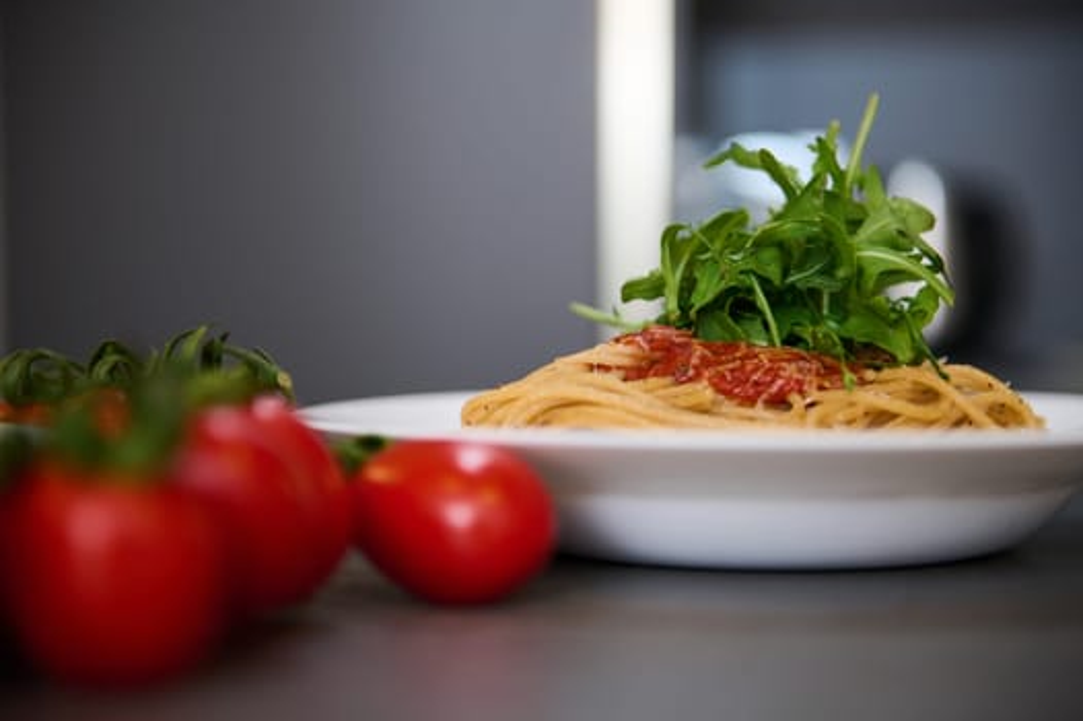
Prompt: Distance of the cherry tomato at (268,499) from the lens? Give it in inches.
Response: 18.1

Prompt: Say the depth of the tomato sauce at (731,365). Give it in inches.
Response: 25.0

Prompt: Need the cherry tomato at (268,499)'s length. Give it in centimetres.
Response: 4.4

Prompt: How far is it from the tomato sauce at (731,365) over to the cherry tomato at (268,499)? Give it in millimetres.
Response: 212

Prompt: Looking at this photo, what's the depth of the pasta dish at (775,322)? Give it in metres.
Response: 0.649

